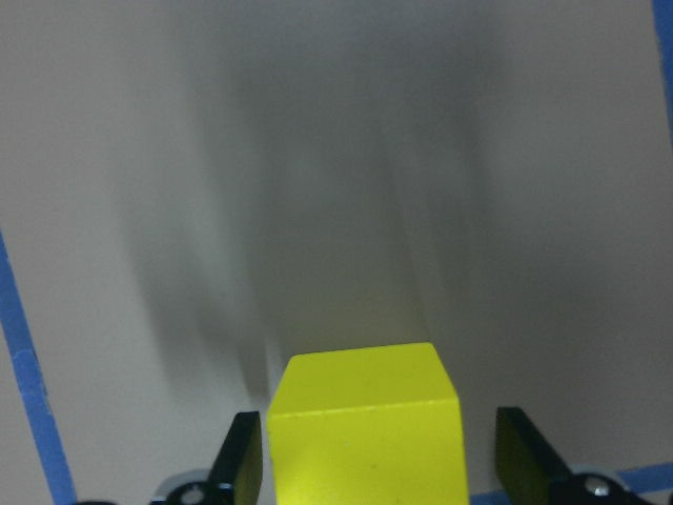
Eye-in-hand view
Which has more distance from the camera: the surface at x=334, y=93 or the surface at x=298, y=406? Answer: The surface at x=334, y=93.
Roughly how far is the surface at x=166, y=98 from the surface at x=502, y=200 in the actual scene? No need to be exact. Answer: 12 cm.
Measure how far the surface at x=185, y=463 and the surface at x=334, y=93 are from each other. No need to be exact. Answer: 14 cm.
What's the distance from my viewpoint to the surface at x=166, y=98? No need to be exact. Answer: 16 cm.
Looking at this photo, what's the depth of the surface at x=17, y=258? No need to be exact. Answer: 17 cm.
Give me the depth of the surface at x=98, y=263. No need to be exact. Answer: 17 cm.
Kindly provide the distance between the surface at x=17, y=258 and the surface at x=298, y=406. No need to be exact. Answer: 12 cm.
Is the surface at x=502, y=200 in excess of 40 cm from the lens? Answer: No.
